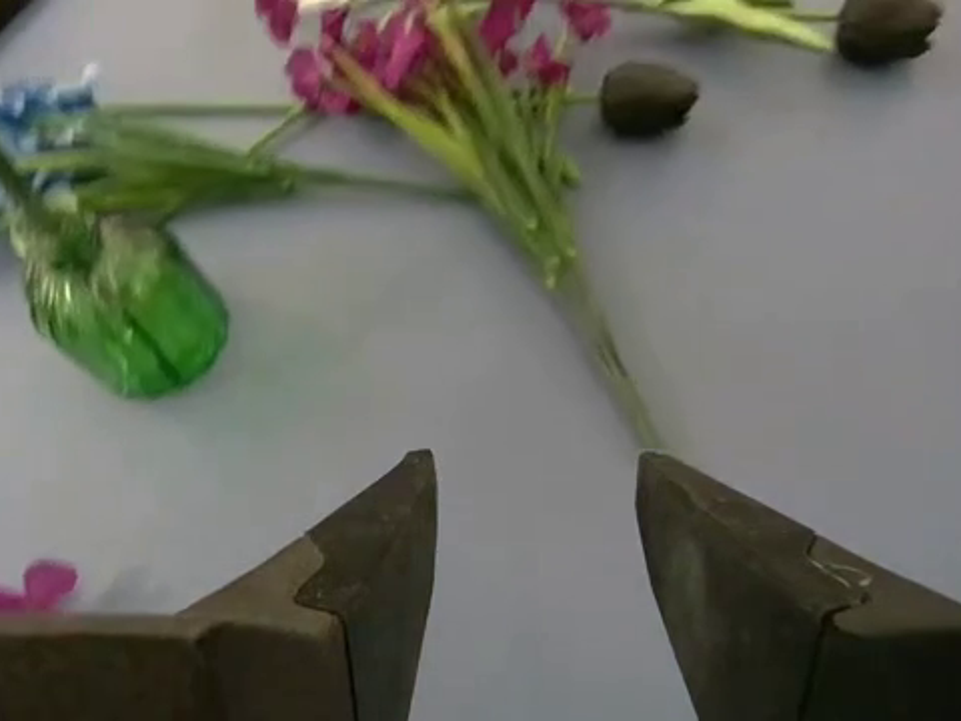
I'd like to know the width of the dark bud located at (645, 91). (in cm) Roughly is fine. 4 centimetres
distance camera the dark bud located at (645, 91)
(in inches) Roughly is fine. 12 inches
